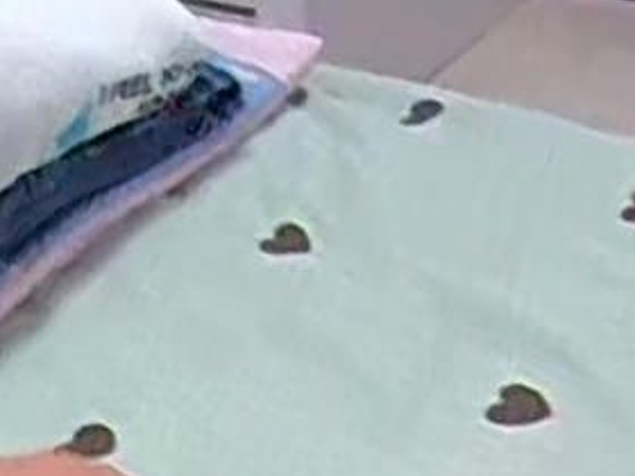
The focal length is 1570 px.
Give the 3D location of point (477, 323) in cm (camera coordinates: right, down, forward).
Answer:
(6.1, 3.3, 61.2)

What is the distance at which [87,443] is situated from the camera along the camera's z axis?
578mm

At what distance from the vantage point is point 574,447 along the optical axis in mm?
563

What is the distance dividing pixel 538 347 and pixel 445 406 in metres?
0.048

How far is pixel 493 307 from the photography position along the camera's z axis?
618 mm

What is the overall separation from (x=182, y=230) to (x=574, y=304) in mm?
172

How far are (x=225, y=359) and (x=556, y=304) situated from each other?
13.1 centimetres

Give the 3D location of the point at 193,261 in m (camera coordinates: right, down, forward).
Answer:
(-0.052, 0.010, 0.662)

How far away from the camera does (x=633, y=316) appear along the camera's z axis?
620mm

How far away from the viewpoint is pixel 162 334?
2.026 ft

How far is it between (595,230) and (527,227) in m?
0.028

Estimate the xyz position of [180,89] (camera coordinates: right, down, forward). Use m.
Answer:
(-0.060, -0.064, 0.681)

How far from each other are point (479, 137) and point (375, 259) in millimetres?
109

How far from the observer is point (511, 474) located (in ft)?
1.796

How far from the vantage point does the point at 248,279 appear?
2.146ft

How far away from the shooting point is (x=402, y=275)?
0.643 m

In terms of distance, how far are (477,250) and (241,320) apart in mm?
101

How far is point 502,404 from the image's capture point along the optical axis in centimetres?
56.9
